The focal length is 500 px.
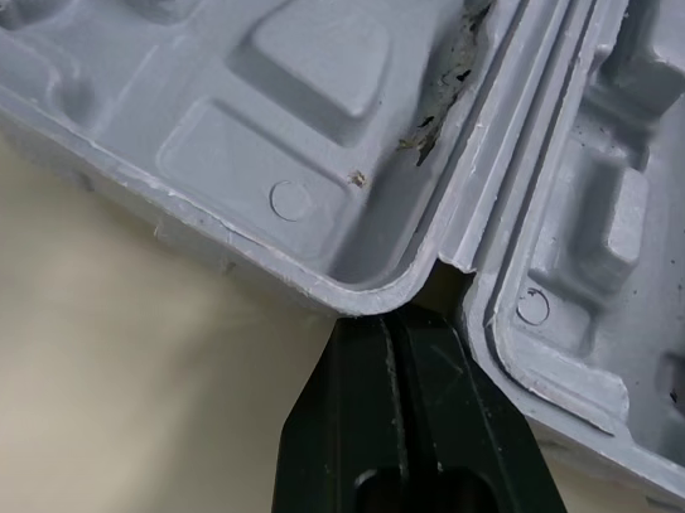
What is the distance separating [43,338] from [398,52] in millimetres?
94

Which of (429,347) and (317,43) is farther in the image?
(317,43)

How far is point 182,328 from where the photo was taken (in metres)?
0.096

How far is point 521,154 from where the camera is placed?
0.293 ft

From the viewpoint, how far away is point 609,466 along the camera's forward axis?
79mm

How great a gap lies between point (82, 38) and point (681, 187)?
0.141m

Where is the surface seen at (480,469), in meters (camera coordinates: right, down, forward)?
(0.016, 0.025, 0.056)

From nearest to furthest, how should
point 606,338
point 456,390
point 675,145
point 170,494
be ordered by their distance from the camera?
point 456,390, point 170,494, point 606,338, point 675,145

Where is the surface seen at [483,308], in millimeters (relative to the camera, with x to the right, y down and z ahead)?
(22, 8, 77)

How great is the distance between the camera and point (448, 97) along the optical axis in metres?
0.101

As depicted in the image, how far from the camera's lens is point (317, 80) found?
0.097m

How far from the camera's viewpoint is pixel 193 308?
97 mm

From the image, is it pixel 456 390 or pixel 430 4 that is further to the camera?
pixel 430 4

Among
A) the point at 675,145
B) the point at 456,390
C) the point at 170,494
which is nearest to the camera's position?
the point at 456,390

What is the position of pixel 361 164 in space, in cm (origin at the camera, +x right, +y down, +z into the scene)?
(0.4, -1.8, 10.1)

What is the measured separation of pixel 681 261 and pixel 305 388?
0.337ft

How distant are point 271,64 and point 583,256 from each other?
0.250 ft

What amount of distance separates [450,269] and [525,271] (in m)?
0.013

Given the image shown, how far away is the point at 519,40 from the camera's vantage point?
0.099 m

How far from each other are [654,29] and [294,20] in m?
0.087

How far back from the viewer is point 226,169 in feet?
0.299

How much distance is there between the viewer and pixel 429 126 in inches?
3.94

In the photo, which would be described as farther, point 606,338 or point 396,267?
point 606,338
